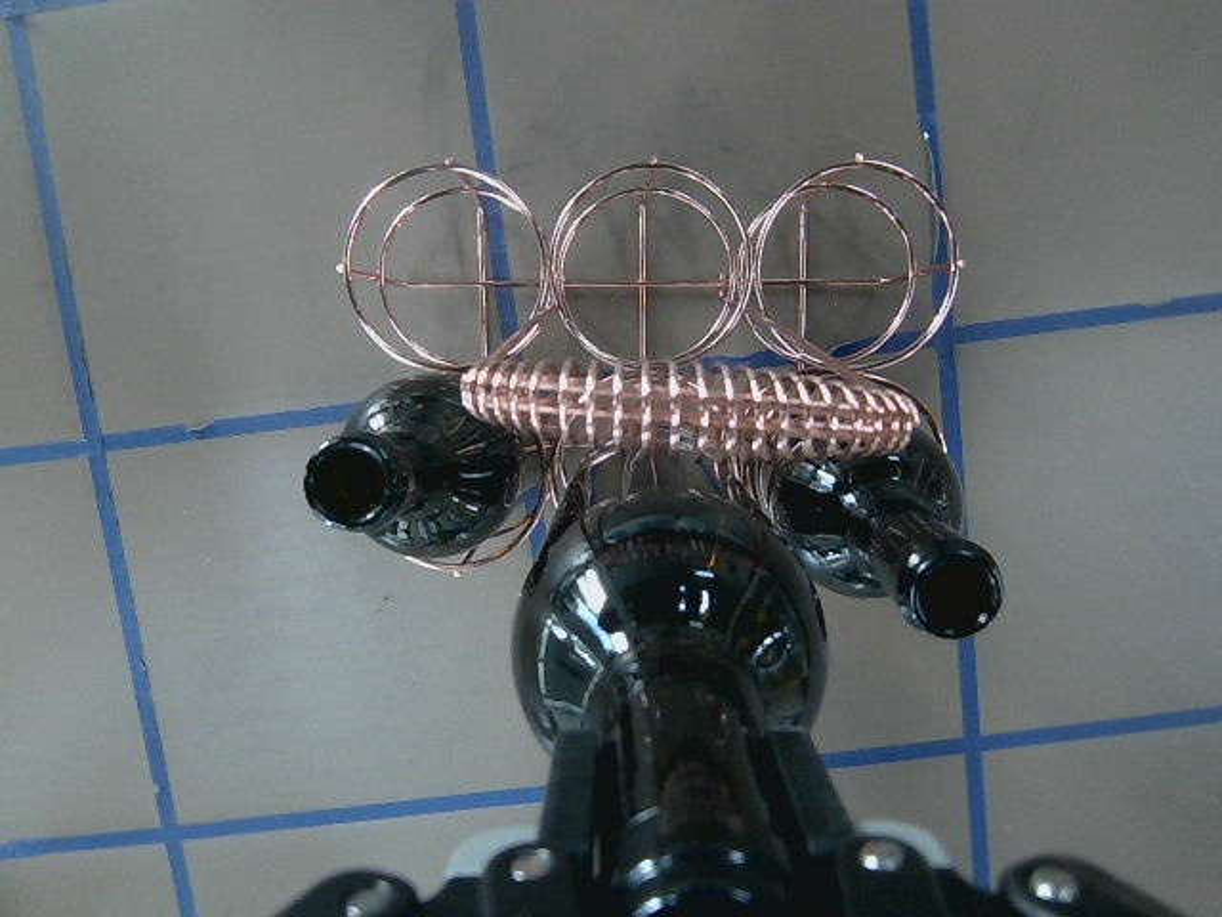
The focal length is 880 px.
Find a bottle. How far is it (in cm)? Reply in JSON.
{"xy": [417, 476], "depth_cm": 26.3}
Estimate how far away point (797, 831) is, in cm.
12.1
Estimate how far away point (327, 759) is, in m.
0.53
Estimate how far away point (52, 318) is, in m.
0.49
